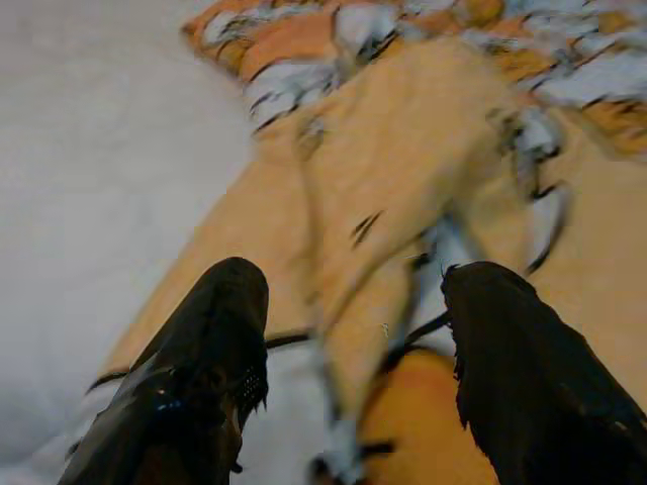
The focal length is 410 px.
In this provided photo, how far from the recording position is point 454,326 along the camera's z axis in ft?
0.334

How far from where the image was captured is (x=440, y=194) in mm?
260

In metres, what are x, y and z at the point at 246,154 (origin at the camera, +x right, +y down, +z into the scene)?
(-0.076, -0.081, 0.393)

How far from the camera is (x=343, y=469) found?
0.574 feet

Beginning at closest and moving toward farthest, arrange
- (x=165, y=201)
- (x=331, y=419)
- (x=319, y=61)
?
(x=331, y=419) → (x=165, y=201) → (x=319, y=61)

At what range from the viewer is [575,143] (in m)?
0.349

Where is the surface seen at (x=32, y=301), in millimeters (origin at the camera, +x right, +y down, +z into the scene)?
(-209, 45, 290)

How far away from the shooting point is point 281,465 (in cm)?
17.3

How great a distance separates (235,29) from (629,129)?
0.479m

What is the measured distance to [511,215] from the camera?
27.6cm

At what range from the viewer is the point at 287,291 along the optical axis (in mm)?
218

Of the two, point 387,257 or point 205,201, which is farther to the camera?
point 205,201

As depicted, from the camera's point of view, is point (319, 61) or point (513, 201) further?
point (319, 61)

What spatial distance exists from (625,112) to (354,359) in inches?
14.65

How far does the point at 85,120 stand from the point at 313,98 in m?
0.288

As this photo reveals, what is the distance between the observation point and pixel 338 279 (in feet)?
0.722

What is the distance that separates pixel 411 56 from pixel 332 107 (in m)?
0.102

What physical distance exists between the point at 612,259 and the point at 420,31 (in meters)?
0.351

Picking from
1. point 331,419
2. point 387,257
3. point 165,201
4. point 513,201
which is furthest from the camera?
point 165,201

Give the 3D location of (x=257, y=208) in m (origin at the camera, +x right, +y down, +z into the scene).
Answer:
(-0.045, -0.020, 0.272)

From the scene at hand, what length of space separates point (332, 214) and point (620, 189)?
221 millimetres

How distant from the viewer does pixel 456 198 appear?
266mm
